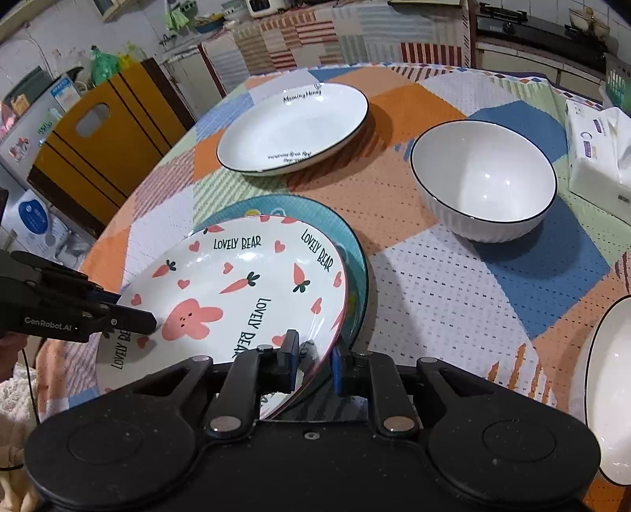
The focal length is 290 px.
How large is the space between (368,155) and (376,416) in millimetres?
297

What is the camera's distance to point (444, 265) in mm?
218

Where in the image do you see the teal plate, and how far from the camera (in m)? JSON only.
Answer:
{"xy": [350, 244], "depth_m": 0.201}

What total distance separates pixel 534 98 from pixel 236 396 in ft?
1.63

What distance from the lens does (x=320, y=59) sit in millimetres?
1079

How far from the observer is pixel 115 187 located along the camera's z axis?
0.55 metres

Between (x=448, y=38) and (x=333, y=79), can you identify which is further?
(x=448, y=38)

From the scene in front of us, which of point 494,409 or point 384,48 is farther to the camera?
point 384,48

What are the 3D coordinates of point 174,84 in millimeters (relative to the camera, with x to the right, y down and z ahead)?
(-937, -1260, 1511)

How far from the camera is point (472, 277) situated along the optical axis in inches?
8.13

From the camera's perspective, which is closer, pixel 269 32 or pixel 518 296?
pixel 518 296

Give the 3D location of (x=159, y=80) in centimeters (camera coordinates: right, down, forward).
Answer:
(-36.8, -45.9, 52.2)

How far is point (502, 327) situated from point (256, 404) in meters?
0.19

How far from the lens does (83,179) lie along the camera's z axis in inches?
18.75

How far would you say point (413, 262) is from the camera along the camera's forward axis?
0.749ft

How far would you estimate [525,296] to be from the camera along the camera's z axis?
18.4 cm

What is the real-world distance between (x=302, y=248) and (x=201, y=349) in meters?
0.10

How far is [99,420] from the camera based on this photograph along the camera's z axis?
4.7cm
